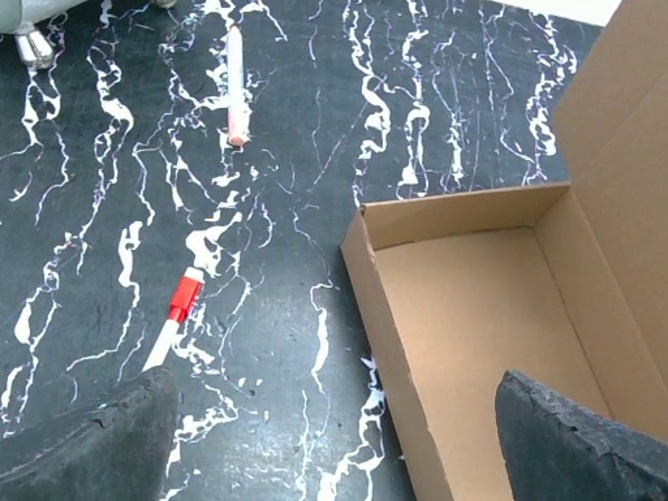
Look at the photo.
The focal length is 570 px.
From the camera's perspective, should a hand pushing the red-capped white marker located at column 190, row 284 sideways away from the gripper start on its left or right side?
A) right B) left
A) right
Sweeping your eyes across from the left edge, would the red-capped white marker located at column 190, row 284 be seen after or before the midpoint?
A) before B) after
A) before
